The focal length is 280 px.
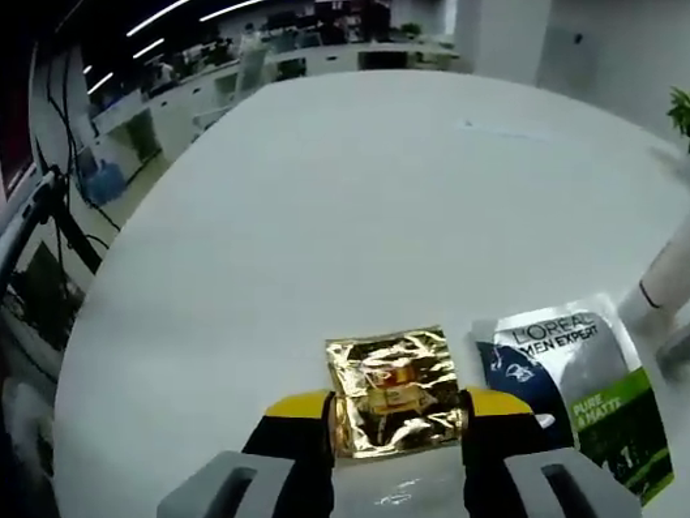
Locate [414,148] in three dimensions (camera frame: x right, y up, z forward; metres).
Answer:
(0.077, 0.131, 0.297)

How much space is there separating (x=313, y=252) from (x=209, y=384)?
11.5 cm

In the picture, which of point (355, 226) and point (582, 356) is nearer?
point (582, 356)

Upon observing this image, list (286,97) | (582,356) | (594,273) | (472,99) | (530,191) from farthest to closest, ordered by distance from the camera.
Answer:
(286,97) → (472,99) → (530,191) → (594,273) → (582,356)

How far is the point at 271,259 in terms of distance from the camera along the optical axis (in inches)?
7.84

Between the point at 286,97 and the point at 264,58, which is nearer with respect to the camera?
the point at 286,97

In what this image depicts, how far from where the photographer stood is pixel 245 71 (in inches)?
49.49

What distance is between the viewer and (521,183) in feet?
0.769

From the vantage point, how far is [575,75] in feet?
5.074

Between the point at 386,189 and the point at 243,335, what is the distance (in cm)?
17.0

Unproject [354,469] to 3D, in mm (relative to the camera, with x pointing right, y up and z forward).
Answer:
(0, -96, 101)

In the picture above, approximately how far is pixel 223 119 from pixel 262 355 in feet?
1.913

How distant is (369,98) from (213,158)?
1.006 feet

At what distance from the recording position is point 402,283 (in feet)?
0.555

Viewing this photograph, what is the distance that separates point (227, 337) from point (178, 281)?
0.082 metres

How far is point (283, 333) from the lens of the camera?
0.156 m

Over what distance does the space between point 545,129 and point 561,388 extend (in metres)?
0.461

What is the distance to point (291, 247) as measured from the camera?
0.205 meters

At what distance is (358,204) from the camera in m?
0.230

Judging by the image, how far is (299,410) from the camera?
0.085 meters

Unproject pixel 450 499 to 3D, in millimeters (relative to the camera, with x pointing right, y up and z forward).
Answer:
(43, -109, 82)

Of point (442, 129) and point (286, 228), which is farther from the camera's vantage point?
point (442, 129)

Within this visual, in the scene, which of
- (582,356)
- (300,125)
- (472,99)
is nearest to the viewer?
(582,356)
